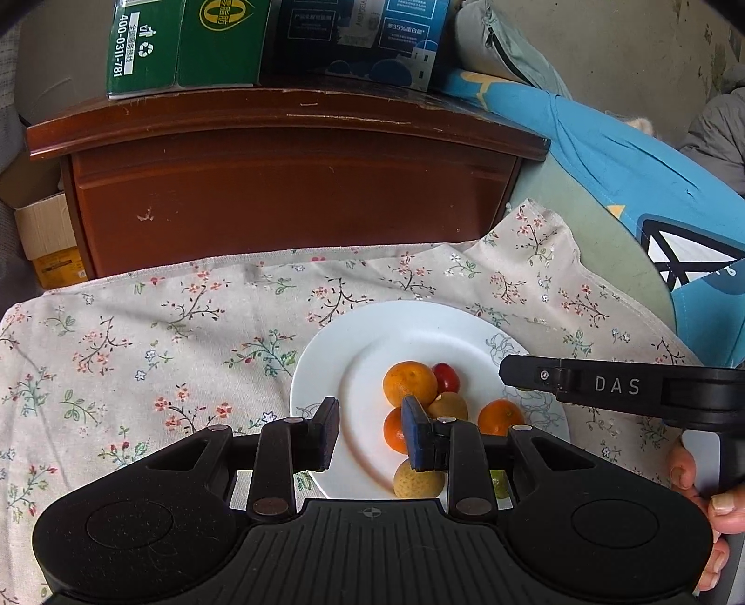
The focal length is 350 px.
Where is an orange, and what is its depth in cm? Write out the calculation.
Position in the image: (404, 379)
Edge pixels: (382, 383), (436, 384)
Apparent span = √((436 − 382)² + (384 − 383)²) = 54 px
Real span ≈ 3.4 cm
Depth = focal length × real span ÷ apparent span = 350 × 3.4 ÷ 54 = 22.0 cm
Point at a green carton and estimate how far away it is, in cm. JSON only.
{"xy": [161, 62], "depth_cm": 14.7}
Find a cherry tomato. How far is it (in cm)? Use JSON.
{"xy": [448, 381], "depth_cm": 23.5}
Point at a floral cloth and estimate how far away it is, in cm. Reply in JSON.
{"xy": [112, 368], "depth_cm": 20.0}
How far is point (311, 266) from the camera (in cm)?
31.0
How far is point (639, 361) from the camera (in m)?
0.27
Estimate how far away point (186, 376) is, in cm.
21.2
